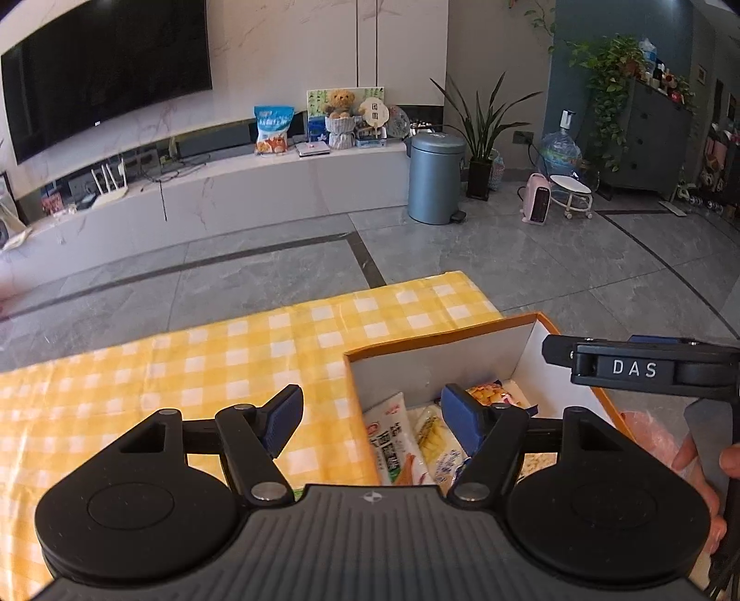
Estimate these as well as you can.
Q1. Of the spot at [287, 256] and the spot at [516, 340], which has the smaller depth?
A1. the spot at [516, 340]

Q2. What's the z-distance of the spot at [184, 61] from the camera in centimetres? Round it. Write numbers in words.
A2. one hundred four centimetres

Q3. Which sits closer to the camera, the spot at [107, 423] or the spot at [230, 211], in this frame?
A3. the spot at [107, 423]

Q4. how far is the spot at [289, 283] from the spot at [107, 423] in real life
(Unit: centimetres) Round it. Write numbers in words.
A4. ninety-one centimetres

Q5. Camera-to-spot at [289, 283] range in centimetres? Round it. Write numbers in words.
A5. one hundred twenty-one centimetres

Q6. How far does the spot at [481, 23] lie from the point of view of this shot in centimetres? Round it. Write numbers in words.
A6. one hundred thirty-three centimetres

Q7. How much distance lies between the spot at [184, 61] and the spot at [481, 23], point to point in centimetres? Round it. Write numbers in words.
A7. one hundred fifty-two centimetres

